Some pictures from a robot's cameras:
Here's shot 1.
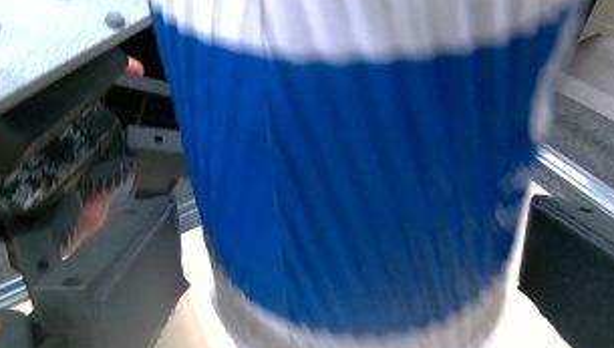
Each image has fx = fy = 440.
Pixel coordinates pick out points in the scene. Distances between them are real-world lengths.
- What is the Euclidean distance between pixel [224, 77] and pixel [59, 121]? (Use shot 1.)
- Around 8.8 cm
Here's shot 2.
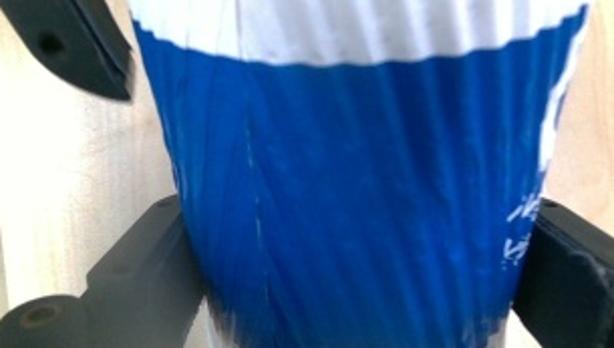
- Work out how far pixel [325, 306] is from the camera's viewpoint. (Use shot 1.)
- Around 7.6 cm
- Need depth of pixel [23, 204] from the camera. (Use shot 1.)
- Around 12.7 cm
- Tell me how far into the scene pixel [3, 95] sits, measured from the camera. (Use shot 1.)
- Around 9.7 cm
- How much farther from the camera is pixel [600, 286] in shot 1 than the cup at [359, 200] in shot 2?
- 2.0 cm
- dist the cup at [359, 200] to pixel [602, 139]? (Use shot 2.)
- Around 17.6 cm
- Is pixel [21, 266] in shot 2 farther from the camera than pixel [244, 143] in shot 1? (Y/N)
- Y
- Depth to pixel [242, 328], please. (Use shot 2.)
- Around 7.1 cm
